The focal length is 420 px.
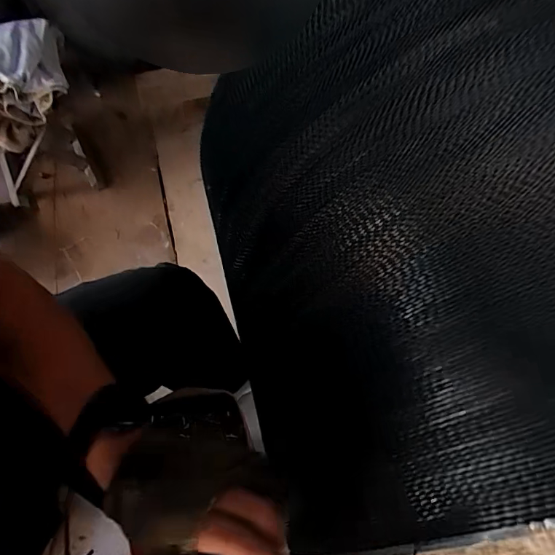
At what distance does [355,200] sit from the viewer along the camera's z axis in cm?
37.5

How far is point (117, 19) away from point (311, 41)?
0.769m

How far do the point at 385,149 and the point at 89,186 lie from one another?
1023 millimetres

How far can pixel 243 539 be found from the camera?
0.930 feet

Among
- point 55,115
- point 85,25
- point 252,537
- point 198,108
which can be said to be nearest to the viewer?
point 252,537

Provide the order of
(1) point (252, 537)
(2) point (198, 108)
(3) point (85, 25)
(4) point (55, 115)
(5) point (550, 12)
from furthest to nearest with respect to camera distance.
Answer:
1. (2) point (198, 108)
2. (3) point (85, 25)
3. (4) point (55, 115)
4. (5) point (550, 12)
5. (1) point (252, 537)

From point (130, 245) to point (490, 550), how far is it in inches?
39.74

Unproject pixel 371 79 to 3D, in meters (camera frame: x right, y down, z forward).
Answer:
(0.087, -0.185, 0.395)

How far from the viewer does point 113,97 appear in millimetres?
1318

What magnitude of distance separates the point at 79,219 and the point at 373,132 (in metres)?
0.937

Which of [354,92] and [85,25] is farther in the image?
[85,25]

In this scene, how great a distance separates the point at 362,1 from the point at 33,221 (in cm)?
100.6

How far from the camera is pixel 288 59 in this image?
468 mm

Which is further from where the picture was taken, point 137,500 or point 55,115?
point 55,115

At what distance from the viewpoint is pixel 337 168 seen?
1.292 feet

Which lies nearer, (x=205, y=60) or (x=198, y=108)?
(x=205, y=60)

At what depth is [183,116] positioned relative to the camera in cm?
127.3

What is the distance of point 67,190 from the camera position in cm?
114.0

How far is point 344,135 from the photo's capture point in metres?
0.399

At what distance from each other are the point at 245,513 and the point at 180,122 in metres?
1.229

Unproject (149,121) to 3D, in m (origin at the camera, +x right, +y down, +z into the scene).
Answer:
(-0.401, -0.487, 1.279)

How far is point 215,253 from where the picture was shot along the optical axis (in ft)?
3.604

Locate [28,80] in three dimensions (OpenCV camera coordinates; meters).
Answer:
(-0.515, -0.408, 0.826)
